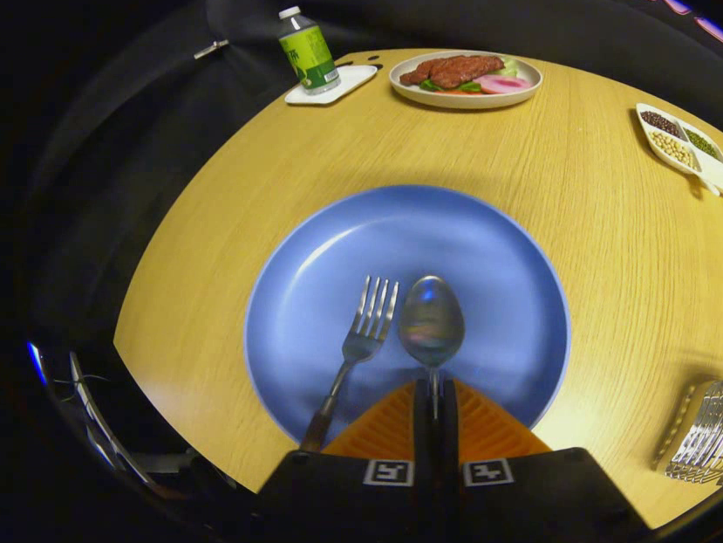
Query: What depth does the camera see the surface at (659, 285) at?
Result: about 12.4 centimetres
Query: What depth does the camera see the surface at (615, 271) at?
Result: about 14.4 centimetres
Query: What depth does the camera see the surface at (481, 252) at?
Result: about 17.7 centimetres
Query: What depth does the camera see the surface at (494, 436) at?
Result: about 7.9 centimetres
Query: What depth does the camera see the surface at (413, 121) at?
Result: about 27.8 centimetres
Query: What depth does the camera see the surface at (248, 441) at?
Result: about 19.2 centimetres
